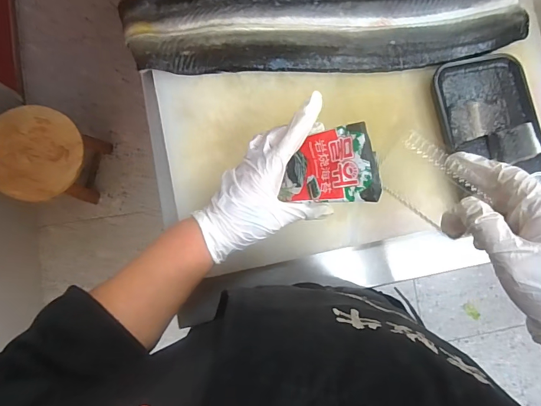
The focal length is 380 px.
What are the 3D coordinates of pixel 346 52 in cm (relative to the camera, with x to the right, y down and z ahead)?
(9.8, -19.4, 47.4)

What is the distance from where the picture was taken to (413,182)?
48.3 centimetres

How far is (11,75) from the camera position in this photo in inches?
45.38

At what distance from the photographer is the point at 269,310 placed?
0.257 m

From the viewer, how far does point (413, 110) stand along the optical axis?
484 mm

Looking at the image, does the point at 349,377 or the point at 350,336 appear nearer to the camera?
the point at 349,377

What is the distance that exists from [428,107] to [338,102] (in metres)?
0.120

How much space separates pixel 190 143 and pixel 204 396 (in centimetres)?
32.2

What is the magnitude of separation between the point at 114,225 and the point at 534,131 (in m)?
1.173

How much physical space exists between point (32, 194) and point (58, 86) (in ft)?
1.324

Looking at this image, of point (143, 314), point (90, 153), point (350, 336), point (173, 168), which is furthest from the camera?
point (90, 153)

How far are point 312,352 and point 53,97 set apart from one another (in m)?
1.287

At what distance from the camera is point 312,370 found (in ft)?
0.692

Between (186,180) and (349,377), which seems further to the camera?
(186,180)

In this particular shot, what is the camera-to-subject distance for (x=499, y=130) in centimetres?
46.9

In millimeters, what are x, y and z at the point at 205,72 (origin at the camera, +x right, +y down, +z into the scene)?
(-80, -161, 466)

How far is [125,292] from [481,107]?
473 millimetres

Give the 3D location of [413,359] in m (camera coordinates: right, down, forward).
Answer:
(0.089, 0.097, 0.231)

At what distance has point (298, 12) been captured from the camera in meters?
0.471

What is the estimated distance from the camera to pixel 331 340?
0.234m

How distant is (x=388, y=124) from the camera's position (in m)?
0.484

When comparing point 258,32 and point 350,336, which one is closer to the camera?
point 350,336

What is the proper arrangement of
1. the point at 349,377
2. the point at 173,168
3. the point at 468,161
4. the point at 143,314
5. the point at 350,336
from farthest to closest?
1. the point at 173,168
2. the point at 143,314
3. the point at 468,161
4. the point at 350,336
5. the point at 349,377
